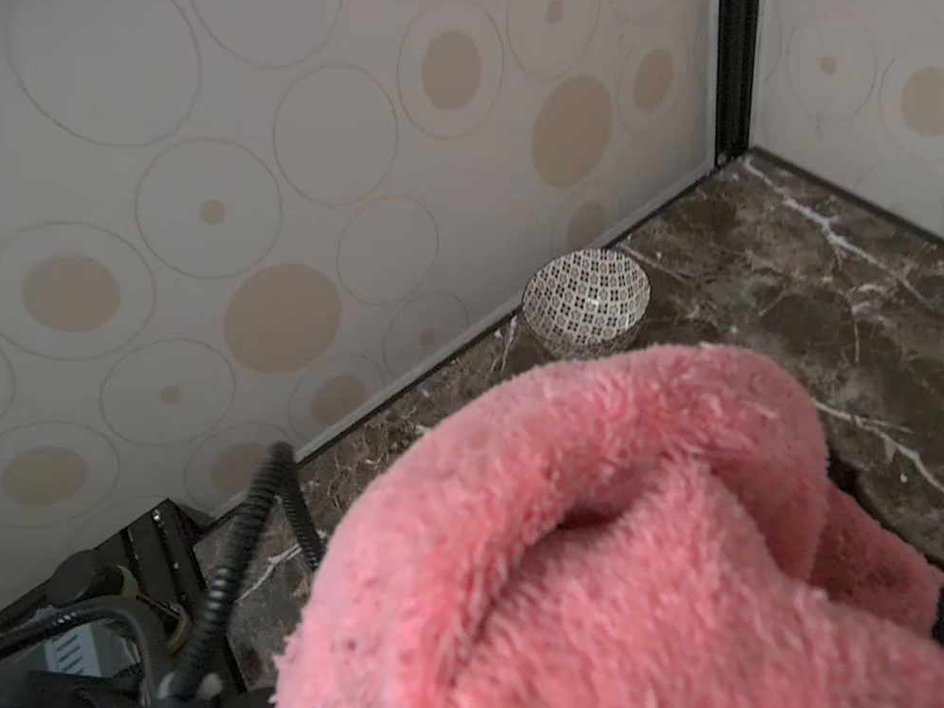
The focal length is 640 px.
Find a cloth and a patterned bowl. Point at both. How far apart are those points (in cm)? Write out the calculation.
Cloth: pixel (614, 639), depth ≈ 6.8 cm
Patterned bowl: pixel (584, 301), depth ≈ 62.6 cm
Offset in the image plane ≈ 13.0 cm
Depth offset = 62.6 - 6.8 = 55.8 cm
Straight-line distance = sqrt(offset in the image plane^2 + depth offset^2) = sqrt(13.0^2 + 55.8^2) = 57.3 cm
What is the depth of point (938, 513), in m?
0.468
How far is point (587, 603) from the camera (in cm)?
7.0
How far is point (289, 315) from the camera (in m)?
0.577
